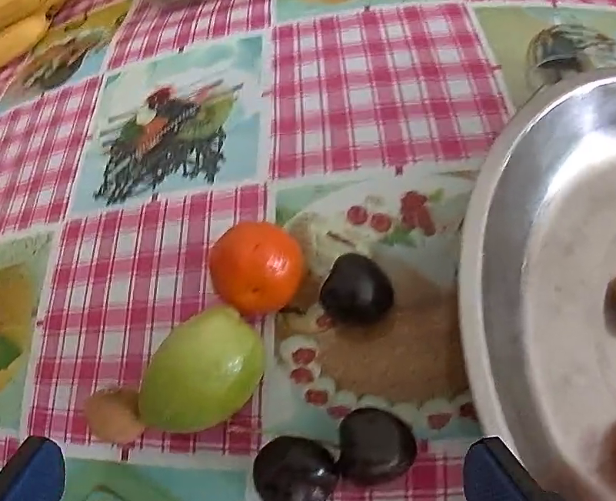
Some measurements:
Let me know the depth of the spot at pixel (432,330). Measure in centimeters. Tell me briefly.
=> Looks like 17.8 centimetres.
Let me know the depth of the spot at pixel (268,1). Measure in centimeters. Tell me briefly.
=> Looks like 29.6 centimetres.
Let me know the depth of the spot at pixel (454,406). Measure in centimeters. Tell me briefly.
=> Looks like 16.3 centimetres.
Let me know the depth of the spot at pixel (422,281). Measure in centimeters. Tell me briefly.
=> Looks like 18.8 centimetres.
